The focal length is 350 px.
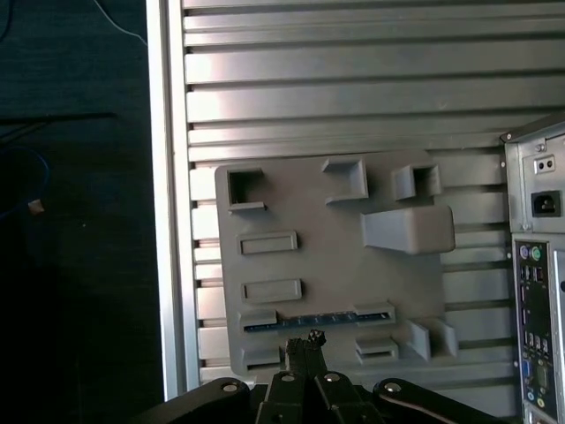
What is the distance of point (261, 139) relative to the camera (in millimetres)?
355

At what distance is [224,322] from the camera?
349mm

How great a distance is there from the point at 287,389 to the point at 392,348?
0.249 m

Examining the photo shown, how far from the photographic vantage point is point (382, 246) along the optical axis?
0.960 feet

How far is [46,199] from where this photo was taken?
117.3cm

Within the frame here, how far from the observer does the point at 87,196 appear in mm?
1173

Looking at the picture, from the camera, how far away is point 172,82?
35.5 centimetres

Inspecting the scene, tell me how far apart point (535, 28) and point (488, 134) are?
12.3 cm

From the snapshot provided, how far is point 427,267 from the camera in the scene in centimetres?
34.9

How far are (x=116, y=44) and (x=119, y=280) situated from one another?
81.1 cm

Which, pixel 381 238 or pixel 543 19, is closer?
pixel 381 238

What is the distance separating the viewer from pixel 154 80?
35.3cm

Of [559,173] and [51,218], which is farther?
[51,218]

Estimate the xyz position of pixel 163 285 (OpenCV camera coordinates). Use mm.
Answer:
(-117, 68, 347)

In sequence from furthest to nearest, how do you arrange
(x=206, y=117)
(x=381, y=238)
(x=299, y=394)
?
(x=206, y=117)
(x=381, y=238)
(x=299, y=394)

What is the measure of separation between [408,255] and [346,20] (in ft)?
0.819

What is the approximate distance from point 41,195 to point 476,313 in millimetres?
1314

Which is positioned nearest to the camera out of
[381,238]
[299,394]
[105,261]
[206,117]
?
[299,394]

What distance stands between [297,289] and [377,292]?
0.081 m

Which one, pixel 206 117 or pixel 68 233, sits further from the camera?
pixel 68 233

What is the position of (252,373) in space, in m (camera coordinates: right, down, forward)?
(-0.026, 0.143, 0.318)

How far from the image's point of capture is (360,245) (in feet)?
1.138

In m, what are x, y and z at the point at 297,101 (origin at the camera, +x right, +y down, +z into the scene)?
(0.017, -0.118, 0.357)
